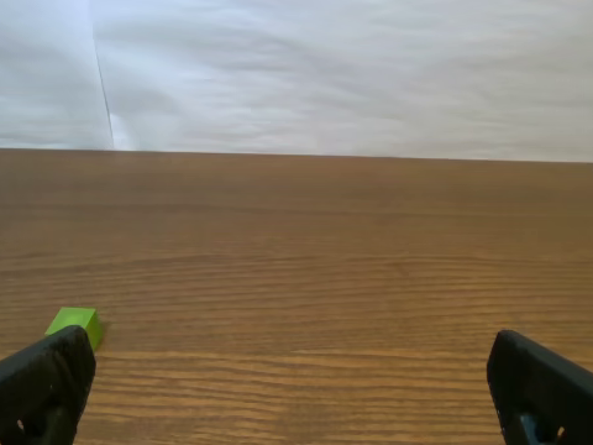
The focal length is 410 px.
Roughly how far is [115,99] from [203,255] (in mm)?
321

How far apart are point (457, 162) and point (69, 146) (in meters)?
0.61

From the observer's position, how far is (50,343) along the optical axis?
0.277ft

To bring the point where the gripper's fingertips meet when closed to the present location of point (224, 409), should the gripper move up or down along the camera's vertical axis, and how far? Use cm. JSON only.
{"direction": "down", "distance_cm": 9.4}

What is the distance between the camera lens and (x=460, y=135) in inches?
25.57

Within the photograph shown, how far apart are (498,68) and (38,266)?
0.64 meters

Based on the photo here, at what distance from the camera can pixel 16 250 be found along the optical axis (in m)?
0.40

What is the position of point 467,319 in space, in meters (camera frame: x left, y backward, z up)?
(-0.149, -0.354, -0.085)

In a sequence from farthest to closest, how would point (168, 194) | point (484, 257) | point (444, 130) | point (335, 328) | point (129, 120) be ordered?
point (444, 130) > point (129, 120) > point (168, 194) > point (484, 257) > point (335, 328)

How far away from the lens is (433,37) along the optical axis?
22.18 inches

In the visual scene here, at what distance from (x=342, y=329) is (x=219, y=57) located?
41.6cm

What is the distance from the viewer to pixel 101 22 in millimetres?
529

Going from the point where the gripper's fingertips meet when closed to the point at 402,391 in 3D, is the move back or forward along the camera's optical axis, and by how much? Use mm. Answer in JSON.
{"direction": "forward", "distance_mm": 190}

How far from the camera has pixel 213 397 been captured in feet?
0.90

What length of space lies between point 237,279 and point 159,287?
0.07 meters

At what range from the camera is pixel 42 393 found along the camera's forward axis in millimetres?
78

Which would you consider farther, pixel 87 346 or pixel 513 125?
pixel 513 125

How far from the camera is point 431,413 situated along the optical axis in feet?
0.90

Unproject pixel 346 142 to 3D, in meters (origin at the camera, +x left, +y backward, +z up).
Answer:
(-0.079, -0.646, 0.126)

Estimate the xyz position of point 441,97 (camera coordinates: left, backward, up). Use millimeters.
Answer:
(-218, -612, 188)

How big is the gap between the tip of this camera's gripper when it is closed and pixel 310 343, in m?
0.23

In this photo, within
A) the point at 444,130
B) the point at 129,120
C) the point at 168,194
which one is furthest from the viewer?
the point at 444,130

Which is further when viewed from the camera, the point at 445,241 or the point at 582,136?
the point at 582,136

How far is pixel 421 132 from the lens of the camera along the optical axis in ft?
2.11

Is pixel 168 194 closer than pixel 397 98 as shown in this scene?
Yes

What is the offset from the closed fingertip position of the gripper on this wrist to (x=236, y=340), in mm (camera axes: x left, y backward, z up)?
(46, -222, -63)

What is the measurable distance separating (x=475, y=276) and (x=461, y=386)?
5.66 inches
